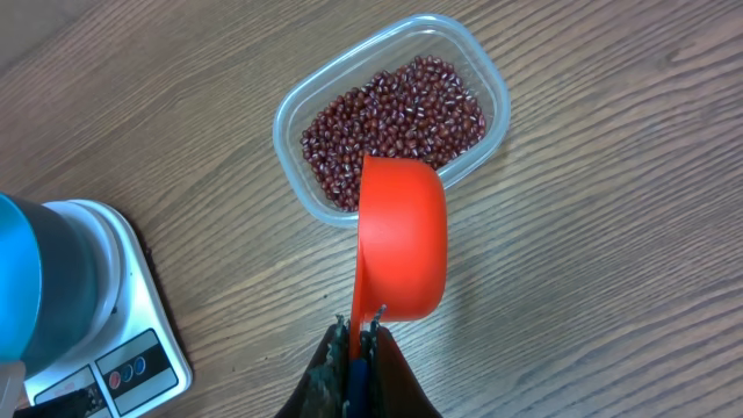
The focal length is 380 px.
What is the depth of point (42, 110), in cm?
42.4
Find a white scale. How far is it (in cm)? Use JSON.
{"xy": [124, 364], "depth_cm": 33.4}
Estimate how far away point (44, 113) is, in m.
0.423
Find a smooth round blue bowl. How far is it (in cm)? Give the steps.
Position in the image: (48, 261)
Edges: (48, 209), (48, 365)
Apparent size = 365 − 209 = 156 px
Actual size ≈ 12.0 cm
Distance from the camera = focal length × actual size / apparent size = 380 × 12.0 / 156 = 29.2 cm
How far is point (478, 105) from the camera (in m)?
0.282
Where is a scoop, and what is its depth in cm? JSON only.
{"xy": [401, 257], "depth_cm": 10.5}
